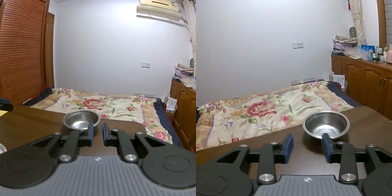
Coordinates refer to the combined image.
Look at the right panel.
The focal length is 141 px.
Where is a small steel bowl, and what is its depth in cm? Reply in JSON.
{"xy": [327, 125], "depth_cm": 41.1}
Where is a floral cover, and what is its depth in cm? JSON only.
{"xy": [262, 109], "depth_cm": 109.5}
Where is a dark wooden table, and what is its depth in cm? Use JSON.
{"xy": [372, 135], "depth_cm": 36.4}
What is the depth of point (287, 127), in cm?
88.7
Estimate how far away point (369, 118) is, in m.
0.440
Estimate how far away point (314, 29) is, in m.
1.912
